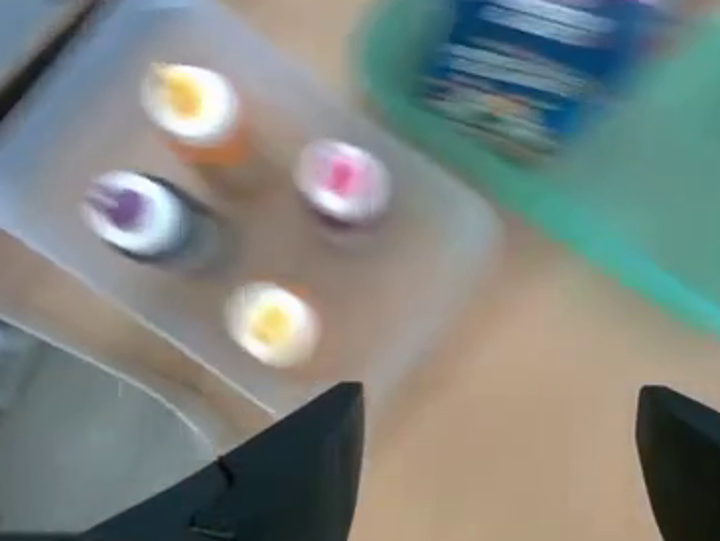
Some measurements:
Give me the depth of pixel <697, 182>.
~342 mm
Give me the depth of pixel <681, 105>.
~346 mm
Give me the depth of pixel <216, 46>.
~314 mm
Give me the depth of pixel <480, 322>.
~337 mm
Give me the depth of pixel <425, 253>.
~339 mm
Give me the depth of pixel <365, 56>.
~291 mm
